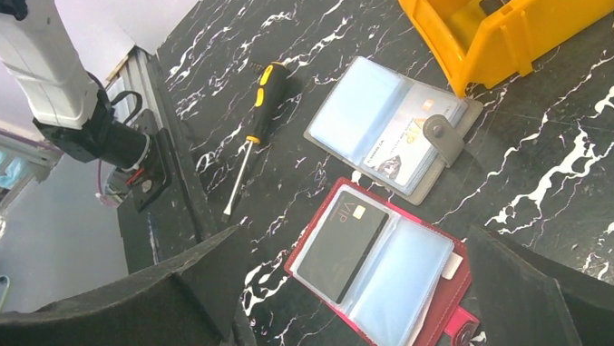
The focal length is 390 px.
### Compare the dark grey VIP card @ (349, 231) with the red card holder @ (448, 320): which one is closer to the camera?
red card holder

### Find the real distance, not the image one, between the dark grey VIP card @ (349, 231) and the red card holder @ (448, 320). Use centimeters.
11.0

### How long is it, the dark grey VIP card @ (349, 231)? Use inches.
3.3

